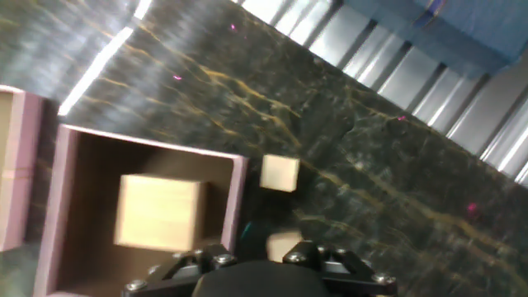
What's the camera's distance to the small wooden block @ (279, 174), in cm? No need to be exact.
Roughly 34 cm from the viewpoint.
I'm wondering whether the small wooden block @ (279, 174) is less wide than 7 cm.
yep
